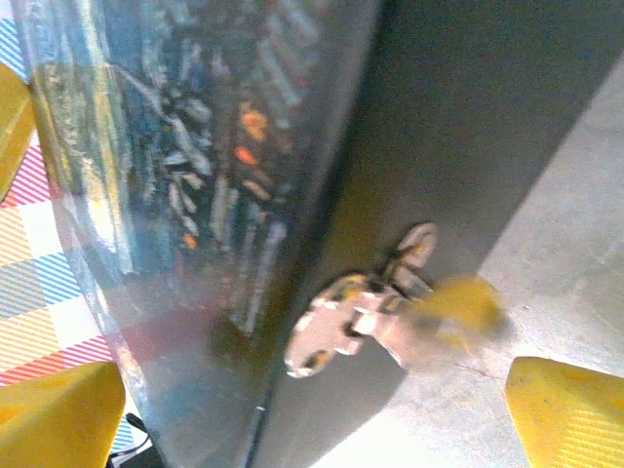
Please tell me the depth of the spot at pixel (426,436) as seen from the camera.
15.6 cm

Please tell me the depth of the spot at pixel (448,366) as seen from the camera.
13.9 cm

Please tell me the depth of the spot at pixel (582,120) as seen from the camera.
9.1 cm

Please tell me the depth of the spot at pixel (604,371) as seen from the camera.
10.1 cm

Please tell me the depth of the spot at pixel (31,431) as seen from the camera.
6.6 cm

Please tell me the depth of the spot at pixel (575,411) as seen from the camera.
7.0 cm

